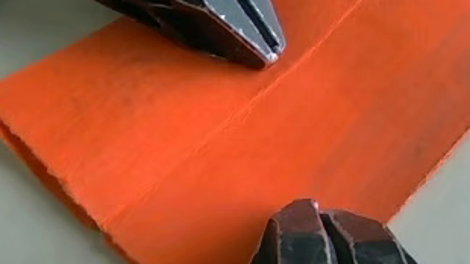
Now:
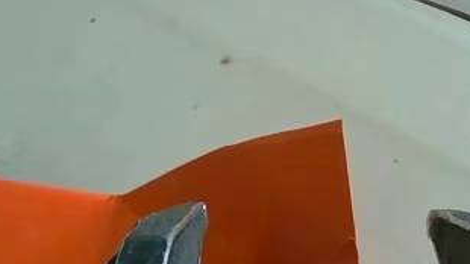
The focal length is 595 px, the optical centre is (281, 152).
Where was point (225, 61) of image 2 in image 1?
out of view
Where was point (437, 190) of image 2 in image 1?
out of view
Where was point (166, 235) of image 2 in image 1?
on the gripper
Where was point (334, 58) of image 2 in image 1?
out of view
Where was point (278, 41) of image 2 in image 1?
out of view
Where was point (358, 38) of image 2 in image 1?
out of view
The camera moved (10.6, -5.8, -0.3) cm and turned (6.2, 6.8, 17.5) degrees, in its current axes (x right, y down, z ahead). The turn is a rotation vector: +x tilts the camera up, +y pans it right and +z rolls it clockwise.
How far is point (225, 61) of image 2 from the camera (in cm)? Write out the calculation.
Match in image 1: out of view, so can't triangulate
Estimated depth: about 17.5 cm
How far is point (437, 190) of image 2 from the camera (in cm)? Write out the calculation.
Match in image 1: out of view, so can't triangulate
Estimated depth: about 14.2 cm
